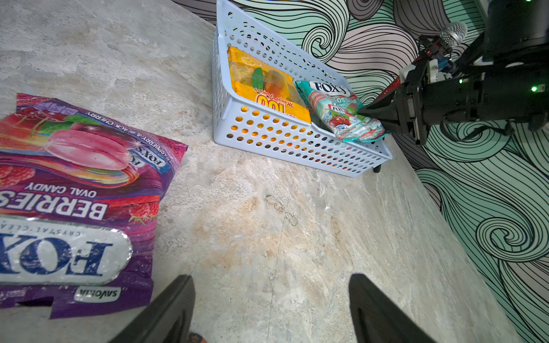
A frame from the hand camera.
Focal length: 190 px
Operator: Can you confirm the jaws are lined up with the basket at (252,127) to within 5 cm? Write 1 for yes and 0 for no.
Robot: 1
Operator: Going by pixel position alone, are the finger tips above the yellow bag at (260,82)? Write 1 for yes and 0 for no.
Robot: 0.
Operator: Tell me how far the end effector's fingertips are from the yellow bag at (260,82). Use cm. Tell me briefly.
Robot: That's about 26.2 cm.
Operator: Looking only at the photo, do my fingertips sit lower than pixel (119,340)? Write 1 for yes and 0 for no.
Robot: 0.
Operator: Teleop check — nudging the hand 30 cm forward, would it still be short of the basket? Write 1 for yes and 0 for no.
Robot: 0
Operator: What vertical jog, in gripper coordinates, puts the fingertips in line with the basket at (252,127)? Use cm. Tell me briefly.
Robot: Move 2.5 cm up.
